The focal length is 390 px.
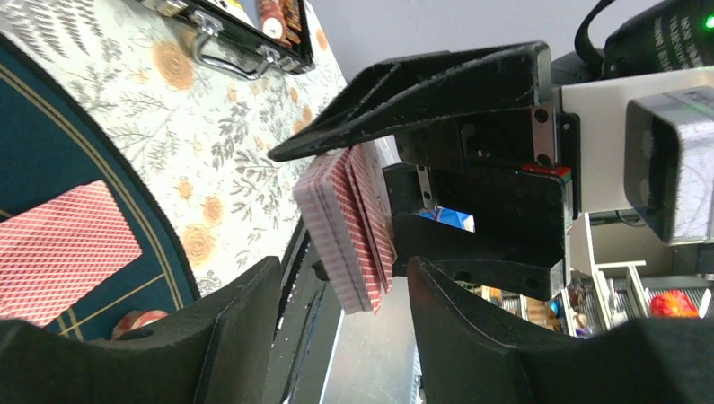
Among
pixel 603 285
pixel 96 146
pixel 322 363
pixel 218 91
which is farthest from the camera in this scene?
pixel 603 285

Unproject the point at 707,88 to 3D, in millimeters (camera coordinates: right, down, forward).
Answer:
(119, -38, 133)

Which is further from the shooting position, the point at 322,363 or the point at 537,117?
the point at 322,363

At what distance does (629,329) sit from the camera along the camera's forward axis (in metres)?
0.036

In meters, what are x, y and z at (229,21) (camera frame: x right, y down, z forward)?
(-0.128, -0.182, 0.388)

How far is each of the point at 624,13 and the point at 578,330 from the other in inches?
153.01

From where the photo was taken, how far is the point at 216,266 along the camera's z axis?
37.0cm

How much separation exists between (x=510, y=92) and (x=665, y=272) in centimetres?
500.1

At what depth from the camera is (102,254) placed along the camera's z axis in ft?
0.875

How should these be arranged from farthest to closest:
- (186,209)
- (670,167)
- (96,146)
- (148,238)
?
(186,209), (148,238), (96,146), (670,167)

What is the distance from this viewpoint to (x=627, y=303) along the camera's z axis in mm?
3787

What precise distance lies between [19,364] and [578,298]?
4.683m

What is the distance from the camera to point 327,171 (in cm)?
15.3

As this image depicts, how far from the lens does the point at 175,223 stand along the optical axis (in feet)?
1.100

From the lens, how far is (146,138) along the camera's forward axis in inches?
12.69

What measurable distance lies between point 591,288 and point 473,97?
456.0cm

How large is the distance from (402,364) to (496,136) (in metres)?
0.681

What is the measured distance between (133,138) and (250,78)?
7.04 inches

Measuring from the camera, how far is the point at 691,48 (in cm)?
16.7

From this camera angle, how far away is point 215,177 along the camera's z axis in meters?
0.389

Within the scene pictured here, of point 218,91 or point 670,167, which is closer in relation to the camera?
point 670,167

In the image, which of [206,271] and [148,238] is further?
[206,271]

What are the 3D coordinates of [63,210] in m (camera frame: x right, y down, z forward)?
(-0.193, 0.006, 0.248)
